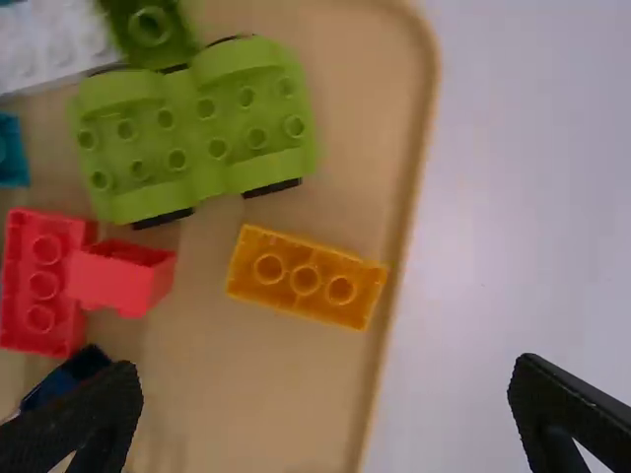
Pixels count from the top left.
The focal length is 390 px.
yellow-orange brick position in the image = (305, 281)
